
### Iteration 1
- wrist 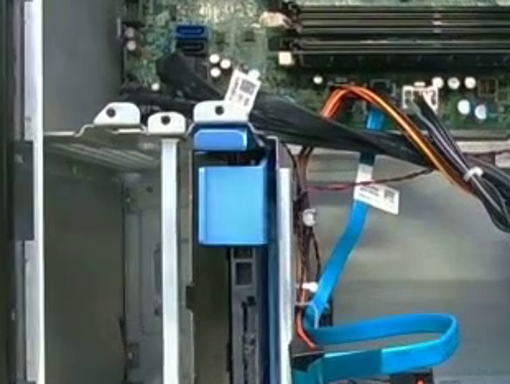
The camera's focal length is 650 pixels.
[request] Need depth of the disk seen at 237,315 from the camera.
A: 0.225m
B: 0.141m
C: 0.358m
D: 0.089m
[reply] A
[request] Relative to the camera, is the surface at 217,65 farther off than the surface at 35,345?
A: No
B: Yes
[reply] B
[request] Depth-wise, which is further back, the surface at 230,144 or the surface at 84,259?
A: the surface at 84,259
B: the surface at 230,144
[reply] A

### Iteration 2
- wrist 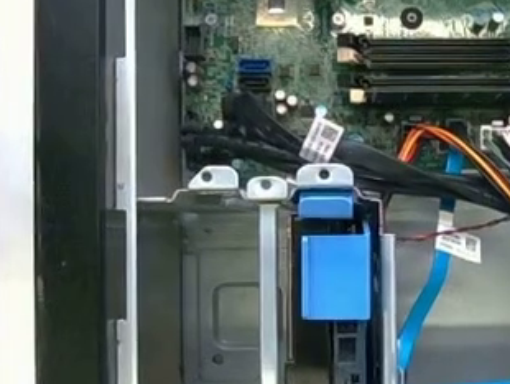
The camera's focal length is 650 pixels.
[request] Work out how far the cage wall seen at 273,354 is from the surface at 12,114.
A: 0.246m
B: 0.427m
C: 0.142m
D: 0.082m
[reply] A
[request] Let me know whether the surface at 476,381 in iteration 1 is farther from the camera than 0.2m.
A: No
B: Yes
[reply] B
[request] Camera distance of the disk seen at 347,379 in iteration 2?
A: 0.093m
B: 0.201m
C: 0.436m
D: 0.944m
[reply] B
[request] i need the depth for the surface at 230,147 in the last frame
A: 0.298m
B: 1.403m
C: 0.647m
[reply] A
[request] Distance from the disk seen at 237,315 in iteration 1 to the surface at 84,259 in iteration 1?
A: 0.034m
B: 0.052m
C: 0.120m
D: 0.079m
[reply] C
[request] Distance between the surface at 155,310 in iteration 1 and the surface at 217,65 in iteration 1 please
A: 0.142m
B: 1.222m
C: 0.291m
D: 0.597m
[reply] A
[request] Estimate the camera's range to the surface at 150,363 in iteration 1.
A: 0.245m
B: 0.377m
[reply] B
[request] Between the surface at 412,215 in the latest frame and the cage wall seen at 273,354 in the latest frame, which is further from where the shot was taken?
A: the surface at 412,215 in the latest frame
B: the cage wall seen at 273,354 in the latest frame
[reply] A
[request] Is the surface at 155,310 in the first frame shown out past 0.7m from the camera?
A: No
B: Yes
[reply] A
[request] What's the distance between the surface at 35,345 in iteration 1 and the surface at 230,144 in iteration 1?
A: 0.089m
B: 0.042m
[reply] A
